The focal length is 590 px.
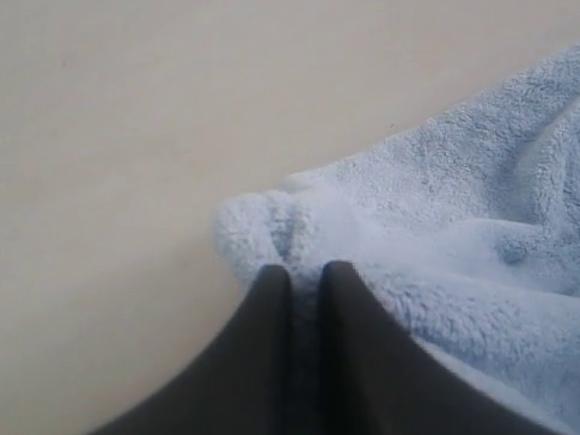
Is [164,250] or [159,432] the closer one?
[159,432]

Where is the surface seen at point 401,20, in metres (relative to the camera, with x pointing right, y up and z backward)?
(0.078, 0.138, -0.403)

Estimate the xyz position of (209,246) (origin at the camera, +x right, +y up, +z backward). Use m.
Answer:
(-0.050, -0.018, -0.374)

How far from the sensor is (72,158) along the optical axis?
1.398 feet

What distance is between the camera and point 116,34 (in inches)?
18.18

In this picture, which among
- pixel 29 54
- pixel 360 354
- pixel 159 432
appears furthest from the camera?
pixel 29 54

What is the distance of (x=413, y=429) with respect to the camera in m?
0.062

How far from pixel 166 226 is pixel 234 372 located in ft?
1.045

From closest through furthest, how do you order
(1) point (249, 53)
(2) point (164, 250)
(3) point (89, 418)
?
(3) point (89, 418), (2) point (164, 250), (1) point (249, 53)

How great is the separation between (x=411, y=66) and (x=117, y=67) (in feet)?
0.730

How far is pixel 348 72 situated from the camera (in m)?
0.398

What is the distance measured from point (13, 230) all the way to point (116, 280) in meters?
0.093

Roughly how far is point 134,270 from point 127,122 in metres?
0.114

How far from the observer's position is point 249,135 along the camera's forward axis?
398 millimetres

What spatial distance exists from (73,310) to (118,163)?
10.3 cm

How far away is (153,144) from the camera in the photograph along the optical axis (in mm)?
414

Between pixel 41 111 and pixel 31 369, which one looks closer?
pixel 31 369

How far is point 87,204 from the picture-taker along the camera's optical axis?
0.408m

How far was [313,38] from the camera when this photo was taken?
0.415 metres

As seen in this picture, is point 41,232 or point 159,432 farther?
point 41,232

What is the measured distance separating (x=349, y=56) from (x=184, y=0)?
0.149 metres

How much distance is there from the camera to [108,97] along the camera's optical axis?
0.440 m

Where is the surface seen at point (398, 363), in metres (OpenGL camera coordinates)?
(0.014, -0.019, -0.079)
